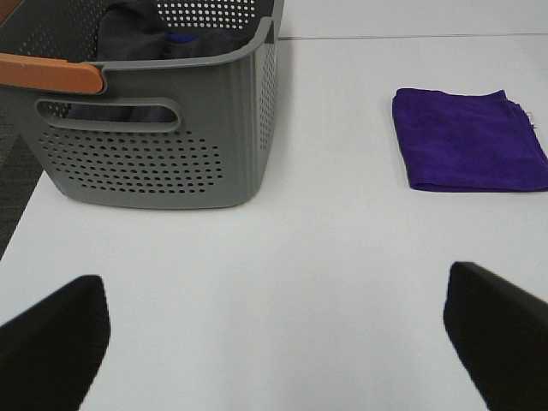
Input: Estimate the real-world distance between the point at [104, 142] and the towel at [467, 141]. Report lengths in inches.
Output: about 14.8 inches
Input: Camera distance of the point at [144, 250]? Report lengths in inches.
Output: about 15.5 inches
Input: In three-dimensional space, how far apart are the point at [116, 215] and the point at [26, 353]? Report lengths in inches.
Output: about 13.8 inches
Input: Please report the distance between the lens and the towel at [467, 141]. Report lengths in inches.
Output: about 18.6 inches
